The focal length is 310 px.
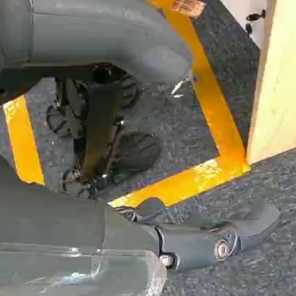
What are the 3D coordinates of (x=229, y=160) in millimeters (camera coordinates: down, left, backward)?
(32, -193, -717)

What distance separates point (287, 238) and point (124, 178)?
0.396 meters

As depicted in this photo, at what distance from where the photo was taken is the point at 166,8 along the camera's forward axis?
907 millimetres

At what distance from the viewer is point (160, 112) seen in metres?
0.804

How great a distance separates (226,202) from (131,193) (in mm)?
225

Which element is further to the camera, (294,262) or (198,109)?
(198,109)

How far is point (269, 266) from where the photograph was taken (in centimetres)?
61.7

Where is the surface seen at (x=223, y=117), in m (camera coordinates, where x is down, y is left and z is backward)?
(-0.078, -0.189, -0.757)

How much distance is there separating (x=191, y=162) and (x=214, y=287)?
0.284 metres

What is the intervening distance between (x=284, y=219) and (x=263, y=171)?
0.392ft

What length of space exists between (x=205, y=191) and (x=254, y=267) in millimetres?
196

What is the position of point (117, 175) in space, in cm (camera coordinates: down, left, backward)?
(6.4, 7.1, -75.7)

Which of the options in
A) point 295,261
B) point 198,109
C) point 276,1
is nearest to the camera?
point 276,1

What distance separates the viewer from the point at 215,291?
2.059 ft

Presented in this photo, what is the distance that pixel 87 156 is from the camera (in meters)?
0.593

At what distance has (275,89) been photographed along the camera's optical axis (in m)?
0.390

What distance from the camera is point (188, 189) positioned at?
28.34 inches

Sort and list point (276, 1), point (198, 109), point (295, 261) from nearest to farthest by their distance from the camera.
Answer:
point (276, 1) → point (295, 261) → point (198, 109)

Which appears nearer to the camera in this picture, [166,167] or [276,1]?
[276,1]

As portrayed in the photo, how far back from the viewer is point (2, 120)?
3.001 feet

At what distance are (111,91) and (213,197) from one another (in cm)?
38.2

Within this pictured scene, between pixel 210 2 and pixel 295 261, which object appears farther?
pixel 210 2

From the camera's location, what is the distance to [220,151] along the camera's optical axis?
0.730 metres
